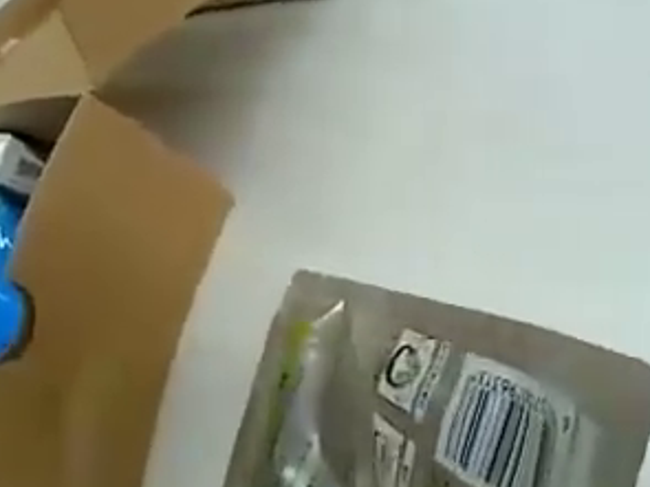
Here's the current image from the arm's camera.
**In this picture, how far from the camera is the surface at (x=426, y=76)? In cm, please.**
approx. 19.7 centimeters

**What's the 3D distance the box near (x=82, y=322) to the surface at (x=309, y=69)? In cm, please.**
approx. 15.8 centimeters

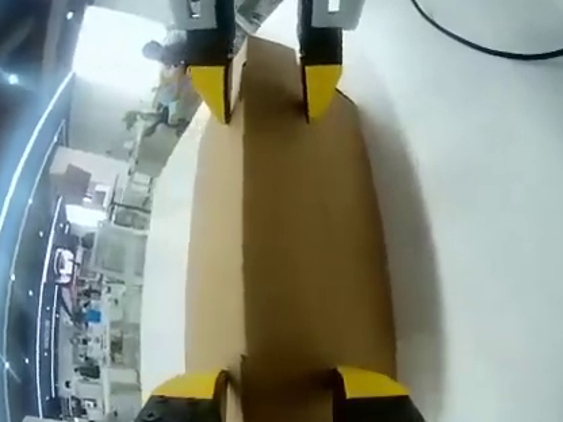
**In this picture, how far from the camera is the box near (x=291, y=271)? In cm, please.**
approx. 12.7 centimeters

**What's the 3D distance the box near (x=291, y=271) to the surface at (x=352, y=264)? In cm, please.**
approx. 4.7 centimeters

